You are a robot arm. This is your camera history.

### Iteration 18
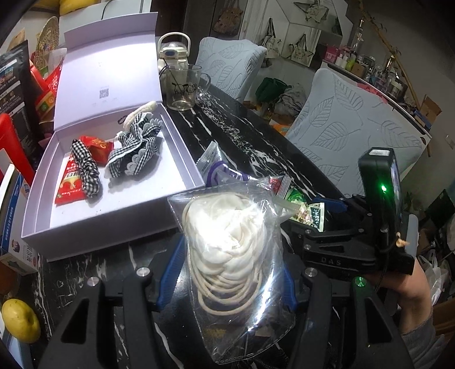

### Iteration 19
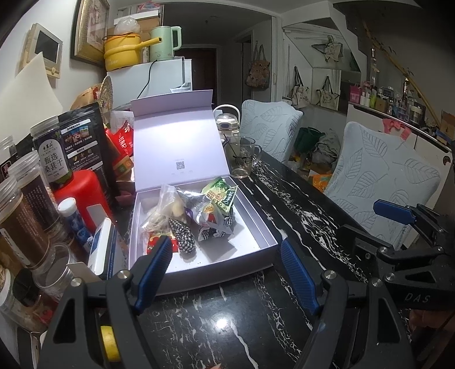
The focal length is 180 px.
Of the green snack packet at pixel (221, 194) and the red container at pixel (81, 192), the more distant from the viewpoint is the green snack packet.
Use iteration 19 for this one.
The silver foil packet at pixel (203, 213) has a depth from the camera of 11 in.
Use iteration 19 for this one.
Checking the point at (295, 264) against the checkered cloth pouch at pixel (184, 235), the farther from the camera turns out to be the checkered cloth pouch at pixel (184, 235).
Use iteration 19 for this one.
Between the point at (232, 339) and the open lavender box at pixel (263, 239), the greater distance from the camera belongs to the open lavender box at pixel (263, 239).
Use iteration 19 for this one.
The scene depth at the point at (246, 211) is 14 in.
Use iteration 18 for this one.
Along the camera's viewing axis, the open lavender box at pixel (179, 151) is 9 in out.
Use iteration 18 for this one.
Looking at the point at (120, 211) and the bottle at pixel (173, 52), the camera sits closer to the point at (120, 211).
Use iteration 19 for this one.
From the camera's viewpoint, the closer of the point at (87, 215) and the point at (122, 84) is the point at (87, 215).
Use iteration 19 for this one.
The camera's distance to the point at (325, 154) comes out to 72 in.
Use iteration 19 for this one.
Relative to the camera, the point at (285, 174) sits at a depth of 22 in.
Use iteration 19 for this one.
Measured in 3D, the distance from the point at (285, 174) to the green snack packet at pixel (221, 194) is 12 in.
